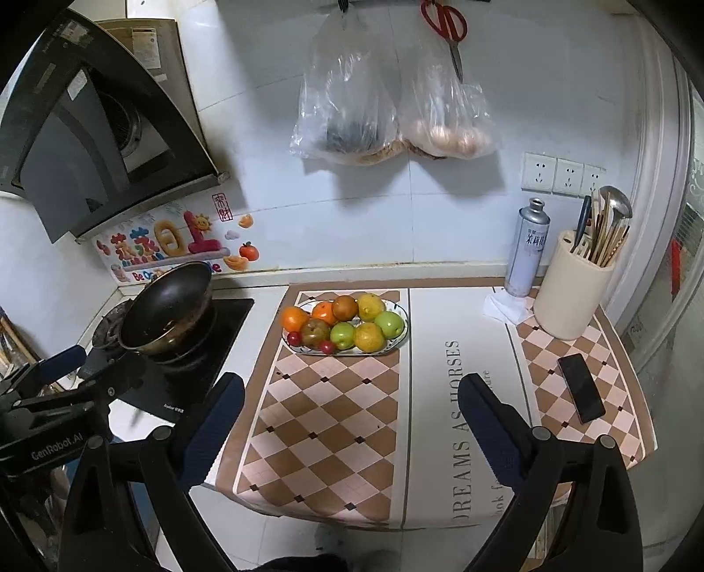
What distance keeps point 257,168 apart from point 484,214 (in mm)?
544

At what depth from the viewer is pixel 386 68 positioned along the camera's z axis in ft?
1.153

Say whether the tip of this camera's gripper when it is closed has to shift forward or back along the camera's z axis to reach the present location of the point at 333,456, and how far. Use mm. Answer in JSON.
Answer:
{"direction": "forward", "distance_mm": 275}

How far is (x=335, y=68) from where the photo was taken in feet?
1.032

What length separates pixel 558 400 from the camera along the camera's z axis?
0.385 metres

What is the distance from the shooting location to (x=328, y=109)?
35.8 cm

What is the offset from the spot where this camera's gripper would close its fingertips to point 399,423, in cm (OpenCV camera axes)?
(8.5, 17.8, 30.4)

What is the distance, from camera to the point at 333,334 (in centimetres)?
54.1

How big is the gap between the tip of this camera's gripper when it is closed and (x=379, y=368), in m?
0.415

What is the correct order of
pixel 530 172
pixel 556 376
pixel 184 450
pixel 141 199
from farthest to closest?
pixel 141 199, pixel 530 172, pixel 556 376, pixel 184 450

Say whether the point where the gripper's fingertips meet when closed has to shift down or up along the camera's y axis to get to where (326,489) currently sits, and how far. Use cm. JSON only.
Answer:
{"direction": "down", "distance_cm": 26.9}

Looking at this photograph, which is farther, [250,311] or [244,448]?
[250,311]

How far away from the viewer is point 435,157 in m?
0.469

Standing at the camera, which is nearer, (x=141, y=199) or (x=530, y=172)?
(x=530, y=172)

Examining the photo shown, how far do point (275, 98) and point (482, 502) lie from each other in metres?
0.826

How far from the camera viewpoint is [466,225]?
23.43 inches

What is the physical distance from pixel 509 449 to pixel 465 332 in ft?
1.737

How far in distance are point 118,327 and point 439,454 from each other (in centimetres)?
106.0

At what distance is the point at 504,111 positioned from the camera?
0.388 meters

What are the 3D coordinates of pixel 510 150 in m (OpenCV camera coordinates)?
(0.345, -0.320, 0.447)

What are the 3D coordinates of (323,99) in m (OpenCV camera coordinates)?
(-0.042, -0.318, 0.347)

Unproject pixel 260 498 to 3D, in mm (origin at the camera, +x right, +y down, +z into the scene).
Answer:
(-152, 336, 352)

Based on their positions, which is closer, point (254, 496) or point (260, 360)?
point (254, 496)

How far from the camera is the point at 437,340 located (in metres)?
0.555

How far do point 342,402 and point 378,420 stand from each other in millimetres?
77

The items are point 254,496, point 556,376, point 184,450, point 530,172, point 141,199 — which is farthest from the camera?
point 141,199

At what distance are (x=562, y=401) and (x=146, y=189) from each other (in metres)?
1.049
